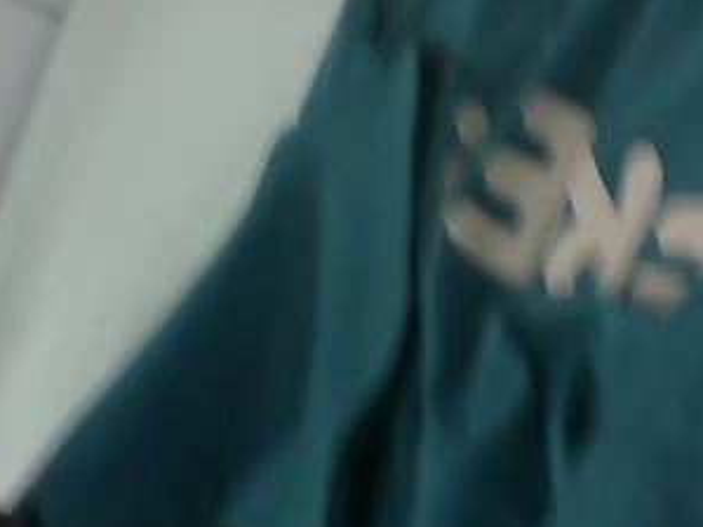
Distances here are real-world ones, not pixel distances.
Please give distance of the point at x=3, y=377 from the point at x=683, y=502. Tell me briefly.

Straight line: 22.3 inches.

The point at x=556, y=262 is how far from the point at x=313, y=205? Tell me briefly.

Close to 5.5 inches.

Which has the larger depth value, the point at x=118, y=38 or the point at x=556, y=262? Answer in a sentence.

It would be the point at x=118, y=38.

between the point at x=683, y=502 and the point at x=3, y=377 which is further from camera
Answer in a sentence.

The point at x=3, y=377, it's more distant.

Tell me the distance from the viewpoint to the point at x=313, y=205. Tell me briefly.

Estimated at 20.8 inches.

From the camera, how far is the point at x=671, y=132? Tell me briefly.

About 15.3 inches from the camera.

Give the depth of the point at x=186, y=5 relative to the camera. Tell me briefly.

Roughly 30.2 inches from the viewpoint.

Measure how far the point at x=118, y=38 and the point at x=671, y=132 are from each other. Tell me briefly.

Somewhere around 20.4 inches.

